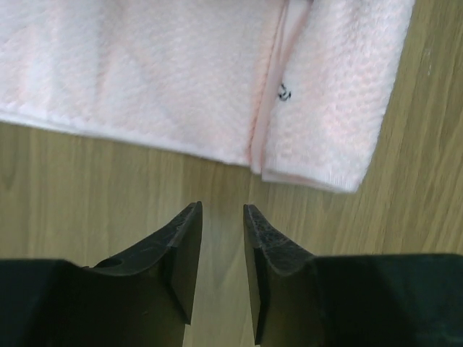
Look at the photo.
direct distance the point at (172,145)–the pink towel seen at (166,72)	0.044 metres
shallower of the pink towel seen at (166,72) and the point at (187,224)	the point at (187,224)
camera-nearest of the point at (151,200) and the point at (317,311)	the point at (317,311)
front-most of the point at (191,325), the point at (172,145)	the point at (172,145)
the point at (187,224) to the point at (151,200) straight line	0.093 metres
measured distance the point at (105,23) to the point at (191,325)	0.217 metres
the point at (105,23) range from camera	0.170 metres
